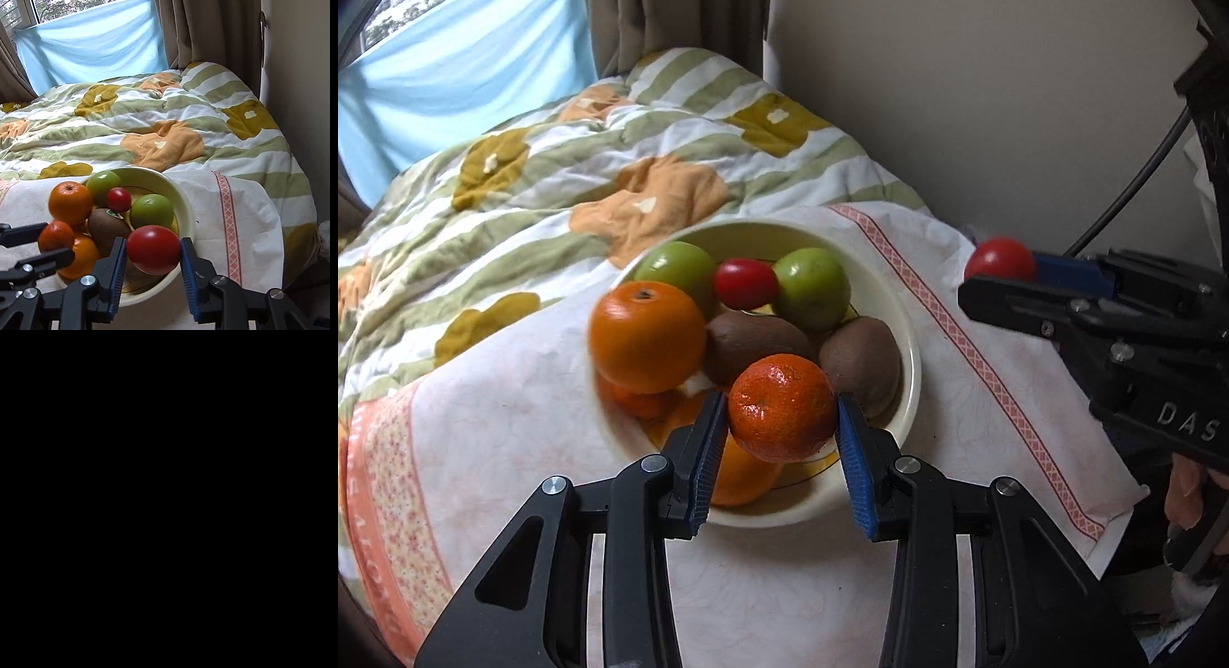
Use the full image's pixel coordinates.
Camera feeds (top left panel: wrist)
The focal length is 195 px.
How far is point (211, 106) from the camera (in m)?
0.70
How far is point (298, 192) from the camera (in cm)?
40.6
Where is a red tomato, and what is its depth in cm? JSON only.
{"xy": [153, 249], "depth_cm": 10.3}
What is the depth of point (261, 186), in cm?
28.2
